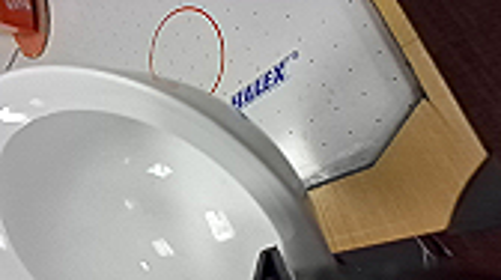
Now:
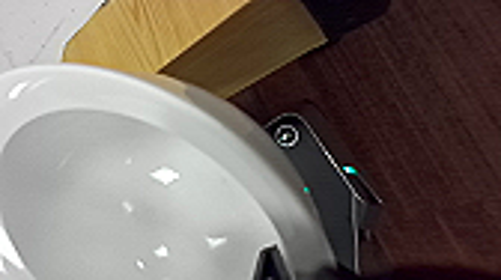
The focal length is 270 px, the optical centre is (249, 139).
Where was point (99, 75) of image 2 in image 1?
moved
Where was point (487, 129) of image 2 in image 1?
out of view
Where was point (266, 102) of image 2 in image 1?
hidden
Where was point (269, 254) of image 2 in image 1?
on the gripper
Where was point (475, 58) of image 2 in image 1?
out of view
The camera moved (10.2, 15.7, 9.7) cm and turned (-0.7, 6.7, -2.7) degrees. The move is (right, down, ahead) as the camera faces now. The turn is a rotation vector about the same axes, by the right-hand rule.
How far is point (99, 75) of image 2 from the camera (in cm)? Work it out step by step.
In image 1: it moved, so can't triangulate
Depth by eye ≈ 11.3 cm
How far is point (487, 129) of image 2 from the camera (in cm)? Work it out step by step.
In image 1: out of view, so can't triangulate
Depth by eye ≈ 72.6 cm
